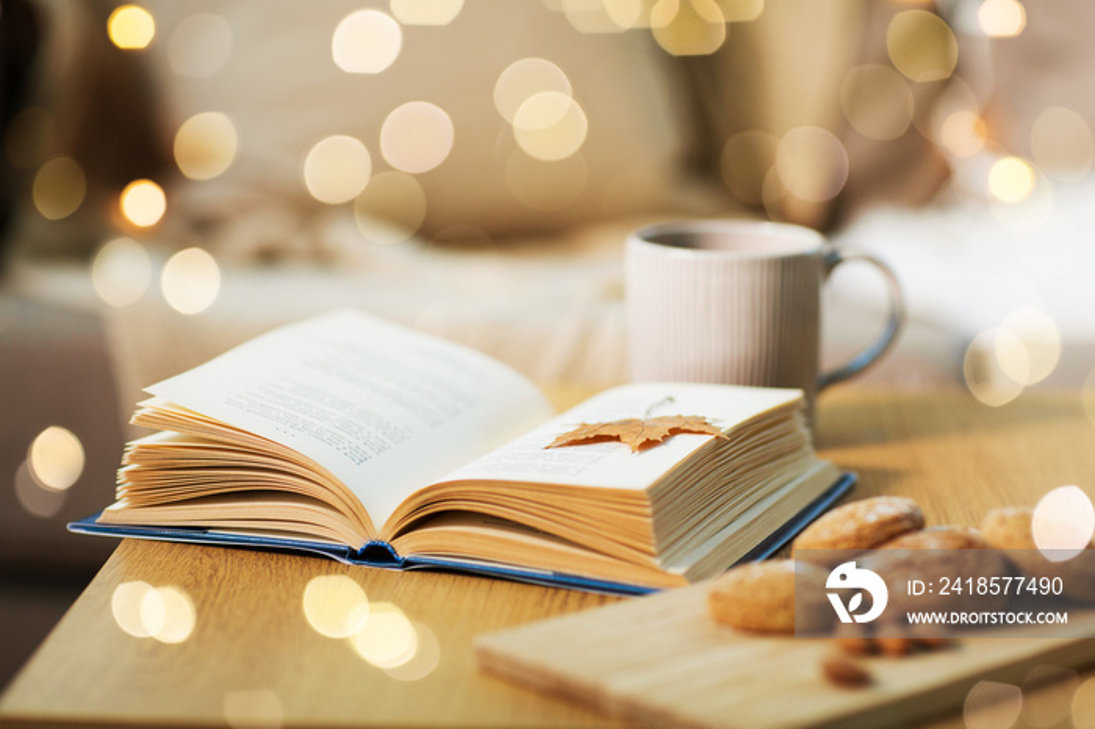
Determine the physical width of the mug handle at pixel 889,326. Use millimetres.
Around 38 mm
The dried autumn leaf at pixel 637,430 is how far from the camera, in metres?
Around 0.556 m
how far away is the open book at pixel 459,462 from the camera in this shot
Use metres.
Around 0.591 m
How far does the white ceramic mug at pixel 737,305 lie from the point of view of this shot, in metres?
Around 0.641 m
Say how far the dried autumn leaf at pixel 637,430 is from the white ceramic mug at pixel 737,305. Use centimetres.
Around 10.7 cm
